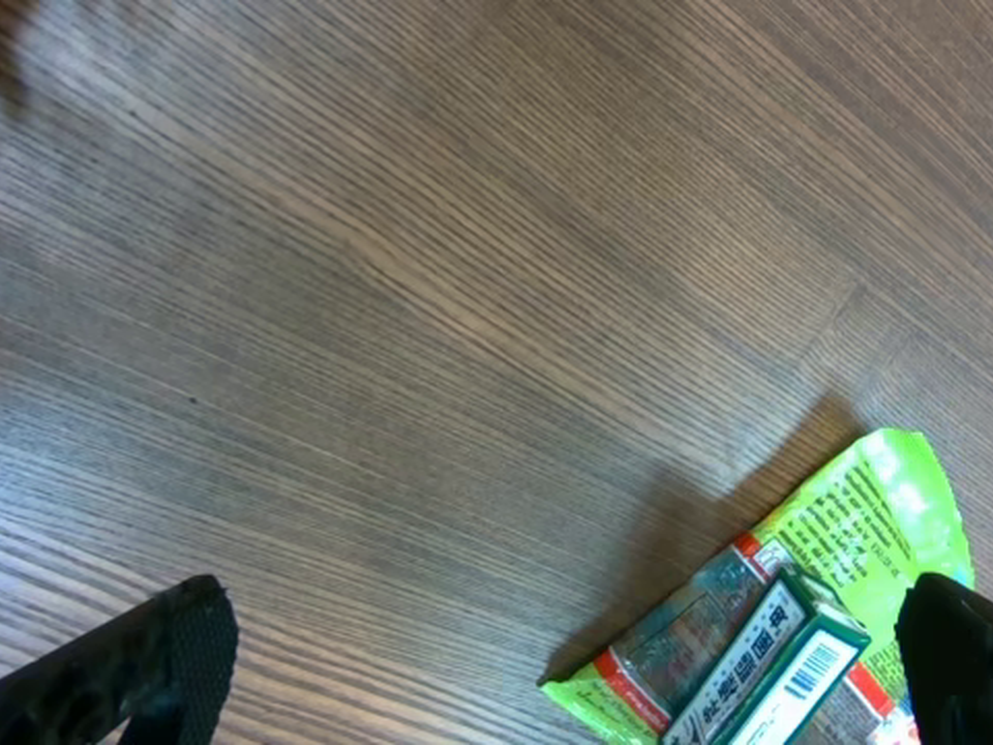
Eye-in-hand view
Prompt: Robot, how far are your fingertips from the green packet seen at 865,526? Answer in cm. Reply in plain English.
Response: Distance from the fingertips to the green packet seen at 865,526: 21.4 cm.

